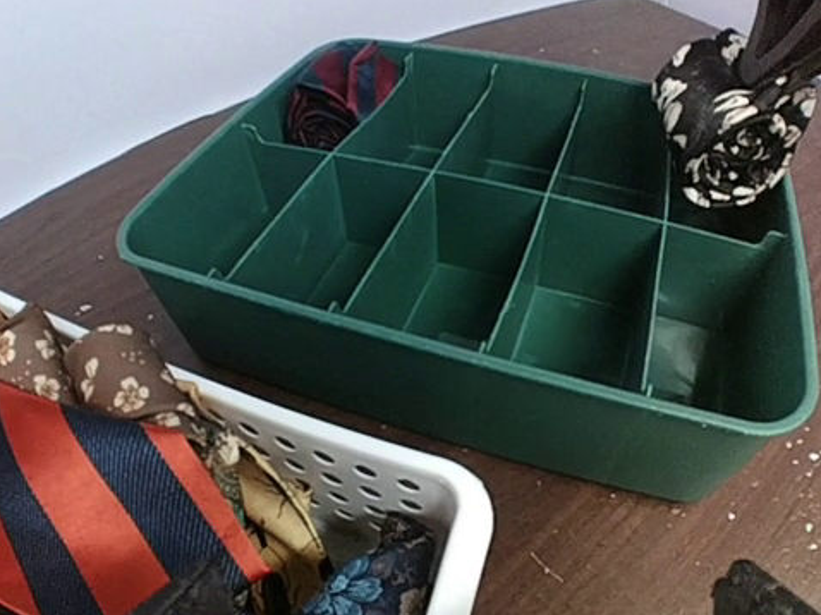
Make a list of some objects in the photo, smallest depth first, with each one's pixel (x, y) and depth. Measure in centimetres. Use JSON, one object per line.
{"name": "green plastic divided box", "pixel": [505, 258], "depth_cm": 31.8}
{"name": "red navy striped necktie", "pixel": [346, 83], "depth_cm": 32.9}

